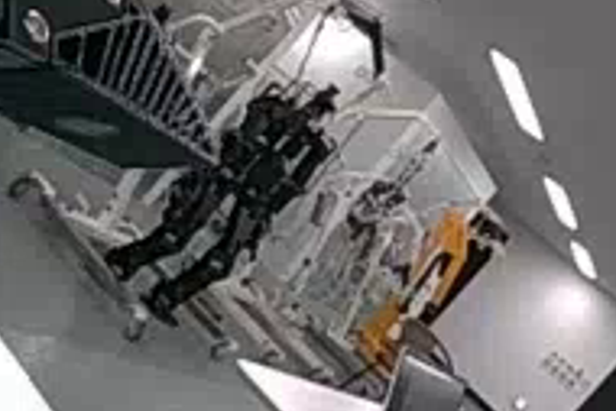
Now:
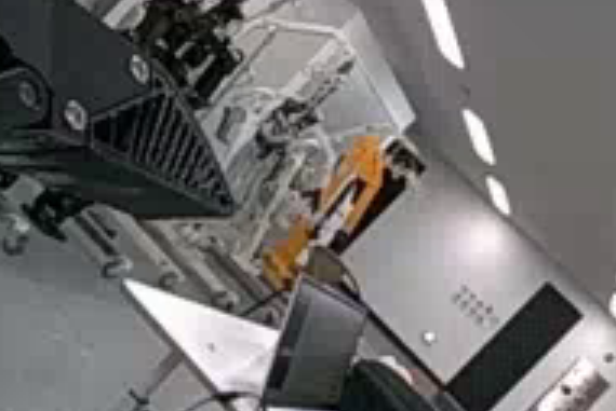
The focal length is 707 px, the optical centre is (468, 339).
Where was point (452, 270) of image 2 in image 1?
[540, 335]
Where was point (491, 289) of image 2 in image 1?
[580, 353]
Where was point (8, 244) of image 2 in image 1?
[129, 331]
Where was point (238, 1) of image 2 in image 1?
[330, 95]
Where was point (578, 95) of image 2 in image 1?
out of view
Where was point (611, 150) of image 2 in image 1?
out of view
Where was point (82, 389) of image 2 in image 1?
out of view
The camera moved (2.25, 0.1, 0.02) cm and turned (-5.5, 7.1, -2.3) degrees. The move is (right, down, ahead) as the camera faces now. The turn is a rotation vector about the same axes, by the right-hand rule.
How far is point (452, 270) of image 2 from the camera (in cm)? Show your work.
Same point in image 1: (540, 335)
Lens distortion: small
With the camera's turn undone = (540, 335) rotated by (5.5, -7.1, 2.3) degrees = (454, 268)
Parallax in x = 454 - 452 = 2 px, too small to triangulate
Depth by eye ≈ 832.9 cm
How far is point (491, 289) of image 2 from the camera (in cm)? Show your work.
Same point in image 1: (580, 353)
Lens distortion: small
With the camera's turn undone = (580, 353) rotated by (5.5, -7.1, 2.3) degrees = (492, 288)
Parallax in x = 492 - 491 = 1 px, too small to triangulate
Depth by eye ≈ 836.5 cm
